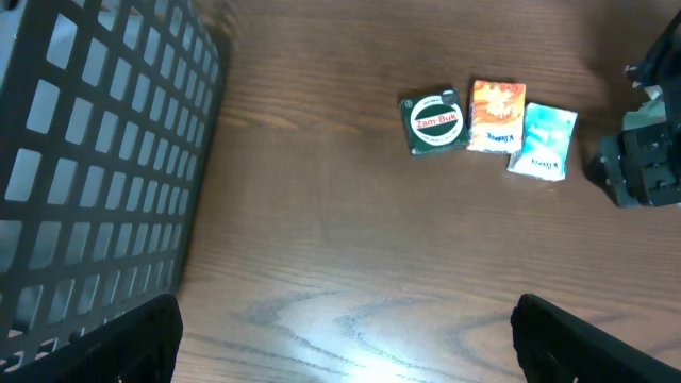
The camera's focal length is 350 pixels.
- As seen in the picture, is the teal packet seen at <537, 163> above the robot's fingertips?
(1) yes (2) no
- (1)
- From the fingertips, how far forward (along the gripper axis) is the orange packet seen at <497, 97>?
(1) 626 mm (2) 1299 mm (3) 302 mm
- (3)
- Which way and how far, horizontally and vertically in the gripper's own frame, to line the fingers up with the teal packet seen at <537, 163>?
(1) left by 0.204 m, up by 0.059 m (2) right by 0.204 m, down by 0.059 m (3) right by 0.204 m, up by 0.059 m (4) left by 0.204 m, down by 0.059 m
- (2)
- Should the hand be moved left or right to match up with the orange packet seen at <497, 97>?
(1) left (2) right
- (2)
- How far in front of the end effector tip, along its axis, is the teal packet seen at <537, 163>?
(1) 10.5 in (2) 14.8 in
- (1)
